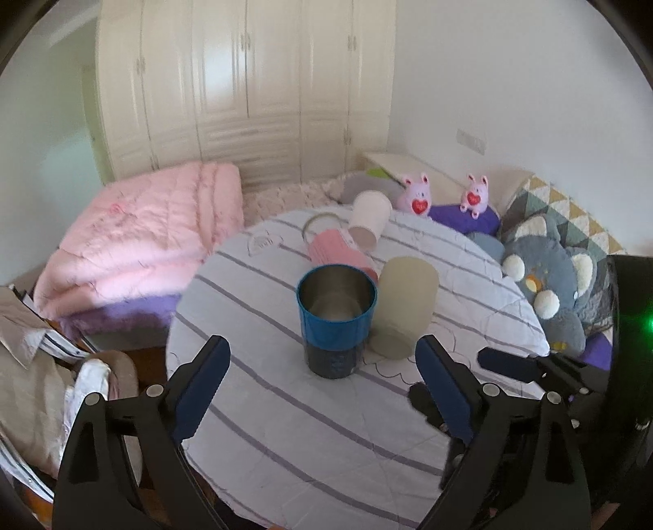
Question: Would the horizontal pixel coordinate of the centre be smaller than that of the grey plush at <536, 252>?
Answer: yes

Question: Is it true that the grey plush is anywhere but the right half of the image?
Answer: no

Question: If a gradient fades the image to black at its bottom edge, which of the blue metal cup at <336, 297> or the white paper cup at <372, 208> would be dimmed more?
Answer: the blue metal cup

